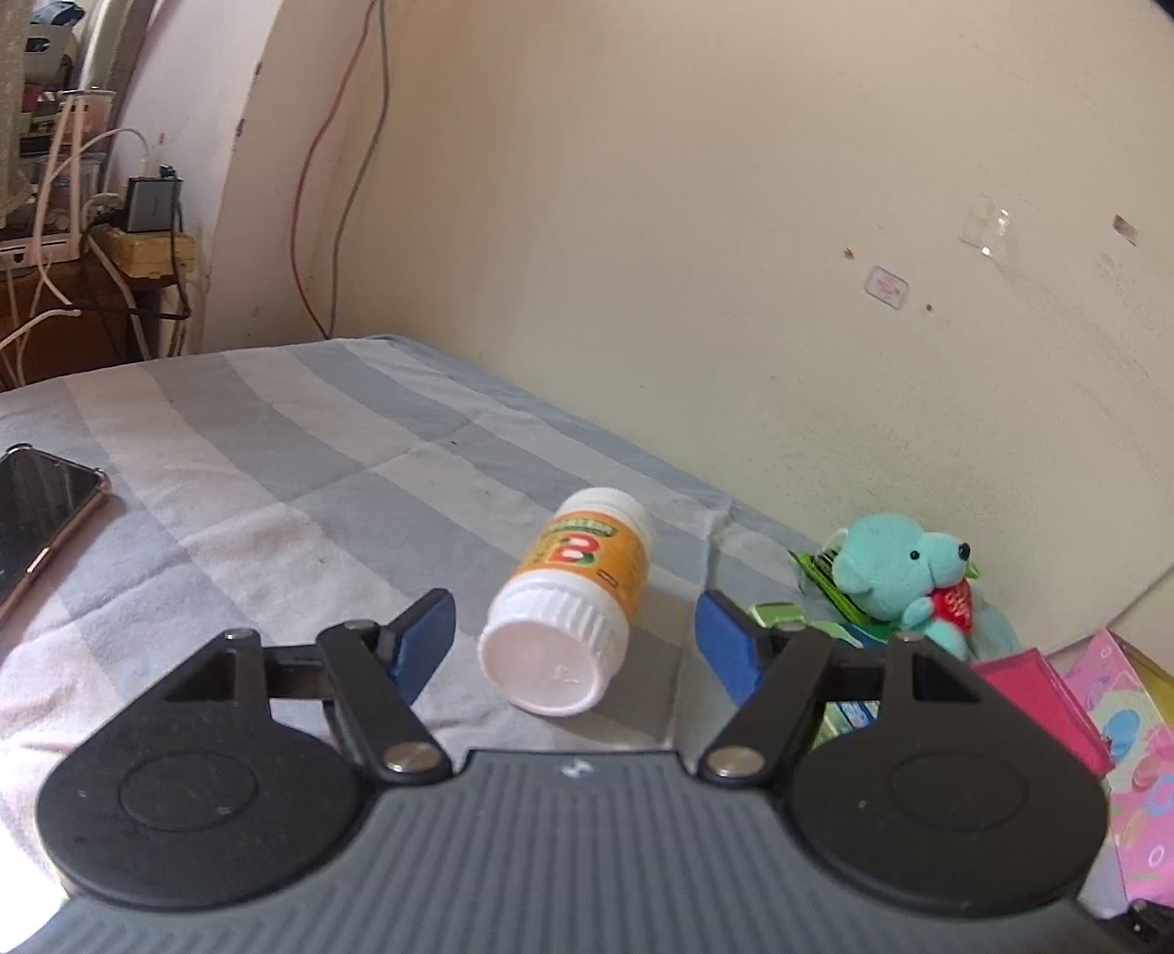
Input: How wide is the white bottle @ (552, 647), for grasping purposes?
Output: 1.8 inches
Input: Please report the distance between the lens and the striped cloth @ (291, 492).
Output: 10.1 inches
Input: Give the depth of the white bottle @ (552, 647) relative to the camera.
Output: 6.9 inches
